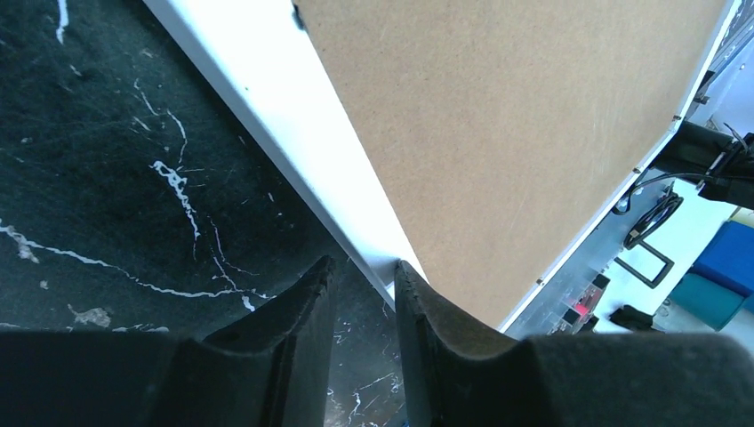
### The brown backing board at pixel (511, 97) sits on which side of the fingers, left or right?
right

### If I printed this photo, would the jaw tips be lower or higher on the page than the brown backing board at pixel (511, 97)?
lower

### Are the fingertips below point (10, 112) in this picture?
yes

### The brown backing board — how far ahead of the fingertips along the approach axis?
approximately 4.5 cm

